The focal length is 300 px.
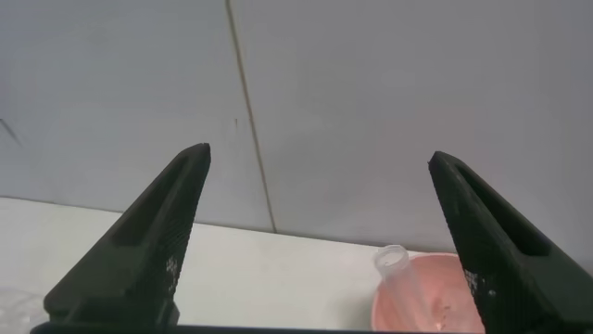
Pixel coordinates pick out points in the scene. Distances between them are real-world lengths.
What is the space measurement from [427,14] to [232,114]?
0.212 metres

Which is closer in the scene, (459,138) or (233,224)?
(459,138)

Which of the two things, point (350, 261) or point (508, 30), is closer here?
point (508, 30)

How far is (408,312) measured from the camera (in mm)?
309

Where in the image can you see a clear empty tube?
(406,277)

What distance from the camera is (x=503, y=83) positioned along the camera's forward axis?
0.832 ft

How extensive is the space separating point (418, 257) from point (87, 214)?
20.96 inches

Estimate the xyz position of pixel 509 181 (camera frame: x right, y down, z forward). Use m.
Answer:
(0.222, 0.011, 0.308)

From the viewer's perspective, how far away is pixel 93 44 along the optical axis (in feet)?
1.062

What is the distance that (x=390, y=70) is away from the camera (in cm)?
26.9

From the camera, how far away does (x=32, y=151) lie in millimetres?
469

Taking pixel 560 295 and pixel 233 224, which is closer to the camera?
pixel 560 295

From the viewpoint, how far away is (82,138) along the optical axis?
1.390 feet

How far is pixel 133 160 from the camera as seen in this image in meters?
0.427

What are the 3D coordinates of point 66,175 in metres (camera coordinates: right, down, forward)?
(-0.375, 0.009, 0.489)

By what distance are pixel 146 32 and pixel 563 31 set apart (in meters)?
0.360

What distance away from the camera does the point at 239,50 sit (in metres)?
0.291

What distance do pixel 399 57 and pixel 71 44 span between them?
348 millimetres
